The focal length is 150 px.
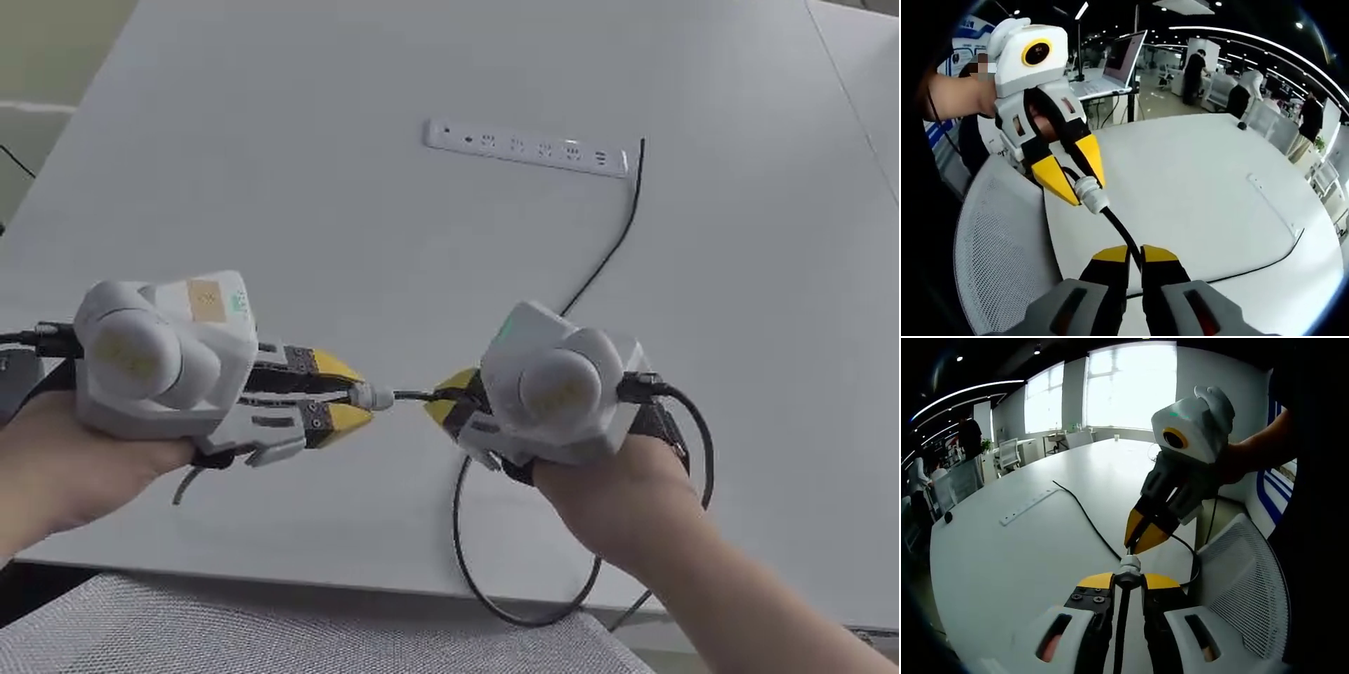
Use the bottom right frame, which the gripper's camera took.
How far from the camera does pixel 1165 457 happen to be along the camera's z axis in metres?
0.175

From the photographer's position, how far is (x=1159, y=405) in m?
1.984

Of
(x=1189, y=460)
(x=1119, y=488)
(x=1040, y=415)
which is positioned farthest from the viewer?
(x=1040, y=415)

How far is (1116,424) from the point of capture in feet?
8.076

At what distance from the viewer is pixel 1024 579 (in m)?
0.249

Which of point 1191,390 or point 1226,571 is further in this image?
point 1191,390

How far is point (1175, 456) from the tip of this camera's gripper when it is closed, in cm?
13.4

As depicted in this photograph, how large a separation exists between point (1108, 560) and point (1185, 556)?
0.192 m

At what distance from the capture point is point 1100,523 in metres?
0.435

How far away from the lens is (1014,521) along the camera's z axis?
0.406 meters

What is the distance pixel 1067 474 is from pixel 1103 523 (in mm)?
477

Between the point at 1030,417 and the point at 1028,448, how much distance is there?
61.86 inches

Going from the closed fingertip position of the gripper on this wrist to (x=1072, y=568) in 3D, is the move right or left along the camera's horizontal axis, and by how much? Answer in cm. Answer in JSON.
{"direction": "left", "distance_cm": 12.8}

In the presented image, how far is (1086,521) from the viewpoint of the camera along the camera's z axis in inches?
17.38

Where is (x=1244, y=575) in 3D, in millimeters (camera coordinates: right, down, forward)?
(206, 119, 180)

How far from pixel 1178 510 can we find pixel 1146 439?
97.69 inches

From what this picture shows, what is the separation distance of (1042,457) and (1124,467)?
3.449 meters

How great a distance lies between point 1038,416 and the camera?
3098mm

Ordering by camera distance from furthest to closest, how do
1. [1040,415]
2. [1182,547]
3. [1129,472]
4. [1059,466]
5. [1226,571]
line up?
1. [1040,415]
2. [1059,466]
3. [1129,472]
4. [1182,547]
5. [1226,571]

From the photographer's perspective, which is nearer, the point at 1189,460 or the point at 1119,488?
the point at 1189,460

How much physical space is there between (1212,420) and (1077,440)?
1731 millimetres

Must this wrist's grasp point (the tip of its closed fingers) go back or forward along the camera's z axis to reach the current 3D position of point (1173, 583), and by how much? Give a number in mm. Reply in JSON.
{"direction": "back", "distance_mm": 29}

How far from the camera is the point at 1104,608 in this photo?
63mm

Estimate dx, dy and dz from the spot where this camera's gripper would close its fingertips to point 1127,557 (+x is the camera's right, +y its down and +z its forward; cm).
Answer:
(-0.3, -1.2, 1.8)

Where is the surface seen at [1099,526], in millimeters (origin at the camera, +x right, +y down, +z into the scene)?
(-82, 56, 426)

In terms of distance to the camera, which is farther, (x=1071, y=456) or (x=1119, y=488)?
(x=1071, y=456)

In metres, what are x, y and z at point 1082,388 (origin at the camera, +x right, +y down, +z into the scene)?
(-0.934, -2.494, 2.248)
